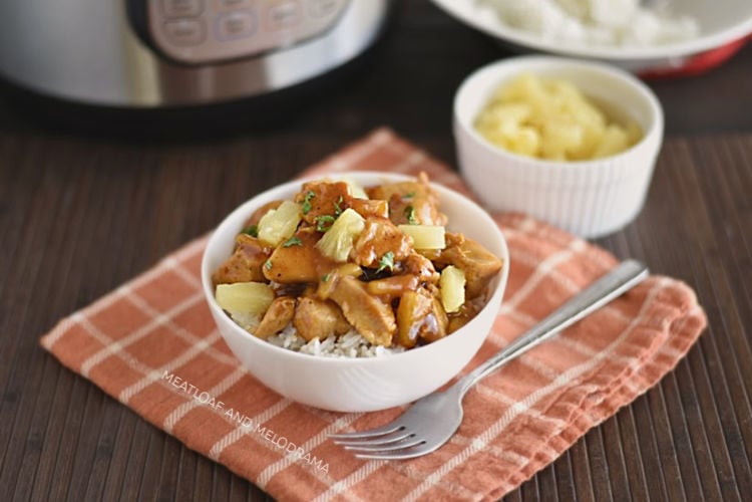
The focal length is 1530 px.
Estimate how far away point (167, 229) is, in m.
0.825
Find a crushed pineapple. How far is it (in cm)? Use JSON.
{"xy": [552, 121], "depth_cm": 80.9}
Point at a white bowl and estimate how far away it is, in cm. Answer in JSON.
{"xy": [358, 371], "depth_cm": 65.1}
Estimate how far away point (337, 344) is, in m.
0.662
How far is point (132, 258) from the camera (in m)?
0.802
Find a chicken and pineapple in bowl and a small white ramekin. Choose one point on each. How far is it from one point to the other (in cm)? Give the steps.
Chicken and pineapple in bowl: pixel (355, 287), depth ≈ 65.2 cm
Small white ramekin: pixel (560, 181), depth ≈ 79.1 cm
Offset in the image plane ≈ 11.7 cm
Depth offset = 79.1 − 65.2 = 13.9 cm
Total distance = √(offset in the image plane² + depth offset²) = √(11.7² + 13.9²) = 18.2 cm
